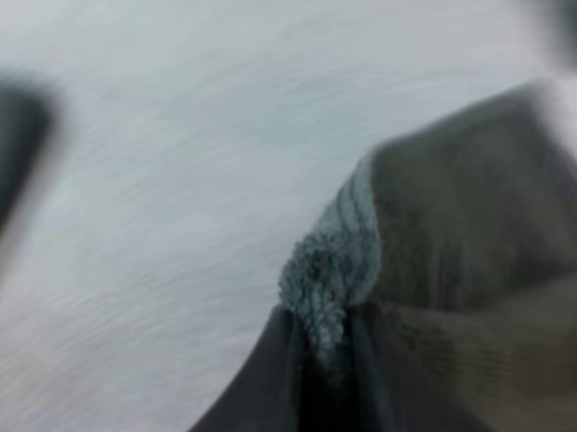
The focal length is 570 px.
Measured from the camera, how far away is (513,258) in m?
0.302

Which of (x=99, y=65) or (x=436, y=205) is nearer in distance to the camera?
(x=436, y=205)

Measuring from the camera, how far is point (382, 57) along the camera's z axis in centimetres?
35.2

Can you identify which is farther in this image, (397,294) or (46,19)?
(46,19)

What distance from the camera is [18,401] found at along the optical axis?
358 mm

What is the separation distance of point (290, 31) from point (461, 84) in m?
0.119

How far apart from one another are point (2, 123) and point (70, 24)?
0.098 m

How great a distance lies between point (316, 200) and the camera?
33.7 centimetres

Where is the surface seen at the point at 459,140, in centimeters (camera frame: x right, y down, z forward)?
(9.9, -4.4, 32.8)

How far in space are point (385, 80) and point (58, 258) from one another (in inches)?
9.51

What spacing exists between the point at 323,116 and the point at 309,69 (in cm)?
3.6

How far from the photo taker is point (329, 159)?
34.3 cm

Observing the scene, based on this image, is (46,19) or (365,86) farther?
(46,19)

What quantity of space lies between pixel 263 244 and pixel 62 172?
6.48 inches

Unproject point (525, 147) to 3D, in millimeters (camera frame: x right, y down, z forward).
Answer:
(131, -38, 316)

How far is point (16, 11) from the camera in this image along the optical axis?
471mm

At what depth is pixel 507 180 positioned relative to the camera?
0.313 meters

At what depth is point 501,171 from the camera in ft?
1.035

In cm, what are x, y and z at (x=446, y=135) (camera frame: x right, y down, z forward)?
(9.2, -4.7, 33.0)

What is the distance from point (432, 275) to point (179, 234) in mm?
157

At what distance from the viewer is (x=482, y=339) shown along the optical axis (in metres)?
0.294
